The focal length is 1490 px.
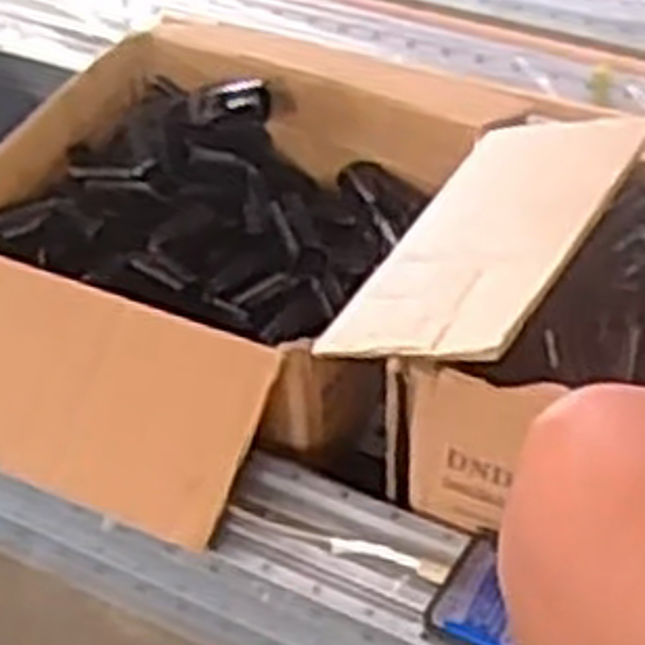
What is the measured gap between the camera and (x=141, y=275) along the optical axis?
110.3 cm

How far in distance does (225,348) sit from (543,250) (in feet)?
0.687

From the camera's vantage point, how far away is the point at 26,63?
1297 mm

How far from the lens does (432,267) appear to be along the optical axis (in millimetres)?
955

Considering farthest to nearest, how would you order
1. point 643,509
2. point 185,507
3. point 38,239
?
point 38,239 > point 185,507 > point 643,509

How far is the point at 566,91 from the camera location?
133.1 centimetres

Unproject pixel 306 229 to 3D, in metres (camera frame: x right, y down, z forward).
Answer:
(-0.012, -0.070, 1.114)

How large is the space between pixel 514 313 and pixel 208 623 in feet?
1.068

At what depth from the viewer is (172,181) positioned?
3.673ft

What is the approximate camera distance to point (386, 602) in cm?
88.6

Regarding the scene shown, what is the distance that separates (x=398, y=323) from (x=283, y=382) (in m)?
0.086

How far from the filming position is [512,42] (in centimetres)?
136.8

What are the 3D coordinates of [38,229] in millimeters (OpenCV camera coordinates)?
(-212, -70, 1105)

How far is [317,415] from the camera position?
0.973m

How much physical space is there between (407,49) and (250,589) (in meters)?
0.640

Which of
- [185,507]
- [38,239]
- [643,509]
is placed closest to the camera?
[643,509]

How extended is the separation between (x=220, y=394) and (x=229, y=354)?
0.026 meters

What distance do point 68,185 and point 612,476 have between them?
0.668m

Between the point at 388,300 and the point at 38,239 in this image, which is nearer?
the point at 388,300

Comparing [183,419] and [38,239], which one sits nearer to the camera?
[183,419]

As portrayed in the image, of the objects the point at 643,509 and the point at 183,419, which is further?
the point at 183,419

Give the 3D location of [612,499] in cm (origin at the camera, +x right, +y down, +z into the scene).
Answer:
(10.2, 6.2, 52.6)

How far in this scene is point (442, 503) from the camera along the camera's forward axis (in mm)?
921
